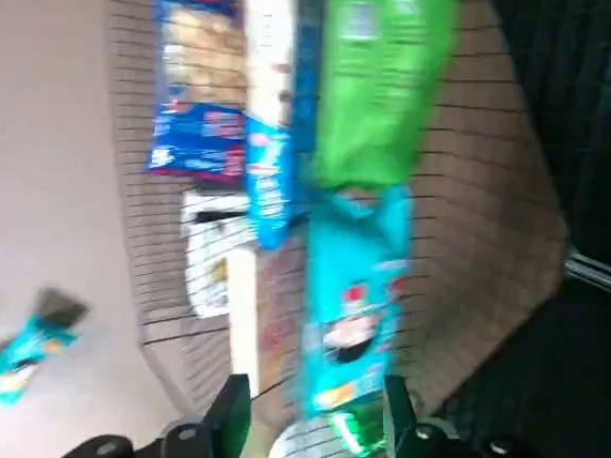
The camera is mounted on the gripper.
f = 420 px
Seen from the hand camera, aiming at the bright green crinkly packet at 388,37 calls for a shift up.
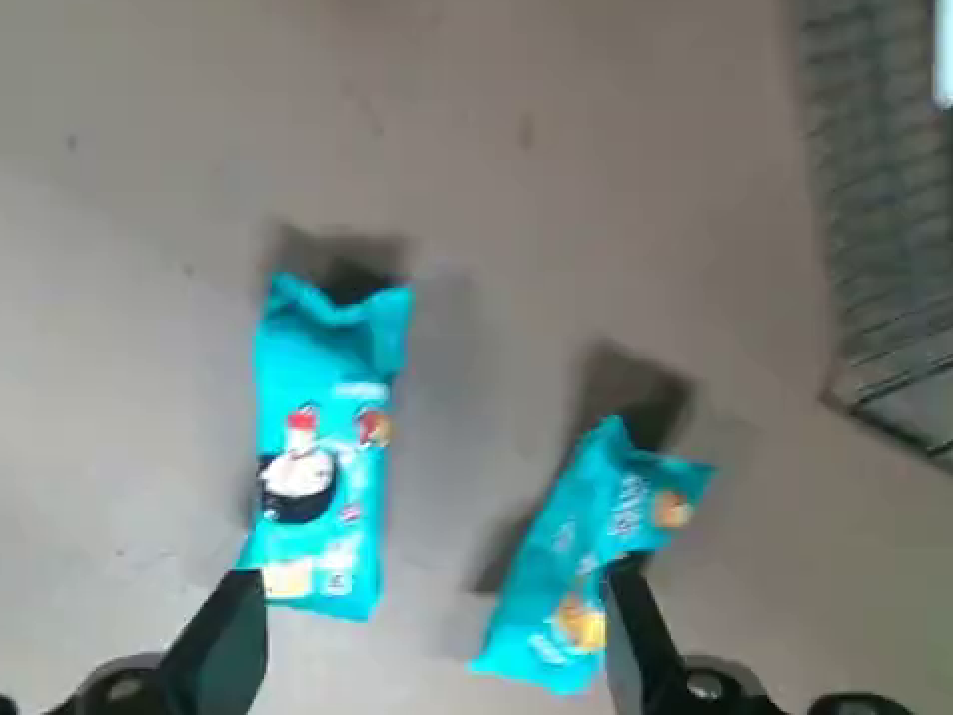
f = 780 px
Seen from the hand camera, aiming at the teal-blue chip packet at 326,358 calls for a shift up.
